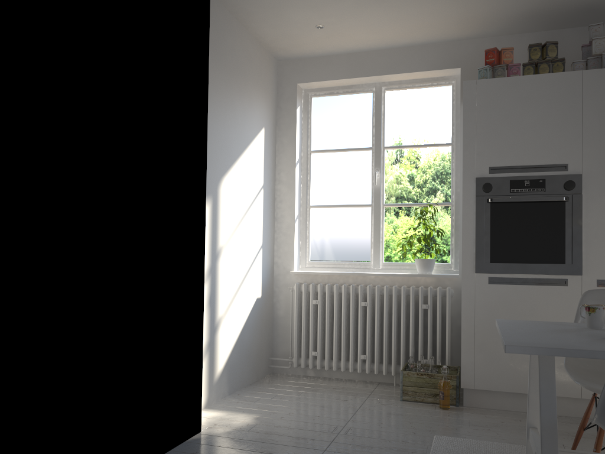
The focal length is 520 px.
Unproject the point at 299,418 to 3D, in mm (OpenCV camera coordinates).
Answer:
(-19, 994, 3039)

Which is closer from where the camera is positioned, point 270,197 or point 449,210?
point 270,197

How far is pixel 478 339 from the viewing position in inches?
130

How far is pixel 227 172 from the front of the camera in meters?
3.50

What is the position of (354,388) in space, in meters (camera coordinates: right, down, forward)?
(0.38, 1.02, 3.79)

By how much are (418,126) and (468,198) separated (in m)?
9.50

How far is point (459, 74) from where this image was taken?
13.2 feet

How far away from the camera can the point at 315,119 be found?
4435mm

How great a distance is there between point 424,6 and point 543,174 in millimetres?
1319

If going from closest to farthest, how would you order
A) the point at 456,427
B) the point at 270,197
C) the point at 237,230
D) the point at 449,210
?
the point at 456,427 → the point at 237,230 → the point at 270,197 → the point at 449,210

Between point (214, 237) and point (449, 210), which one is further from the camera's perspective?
point (449, 210)

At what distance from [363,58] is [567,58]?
1462mm

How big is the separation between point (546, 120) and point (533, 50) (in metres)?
0.48

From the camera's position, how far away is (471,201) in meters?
3.35

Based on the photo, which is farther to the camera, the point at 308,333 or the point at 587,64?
the point at 308,333

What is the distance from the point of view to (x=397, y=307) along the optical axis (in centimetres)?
391

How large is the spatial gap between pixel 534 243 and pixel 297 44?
226cm

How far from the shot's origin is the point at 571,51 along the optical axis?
12.0 ft

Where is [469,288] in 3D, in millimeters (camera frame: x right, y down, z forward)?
(1067, 263, 3336)

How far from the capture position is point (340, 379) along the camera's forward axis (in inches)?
160

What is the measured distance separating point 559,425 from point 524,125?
1797 millimetres

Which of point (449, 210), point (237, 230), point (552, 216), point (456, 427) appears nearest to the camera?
point (456, 427)

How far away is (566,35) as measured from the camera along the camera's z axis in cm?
367
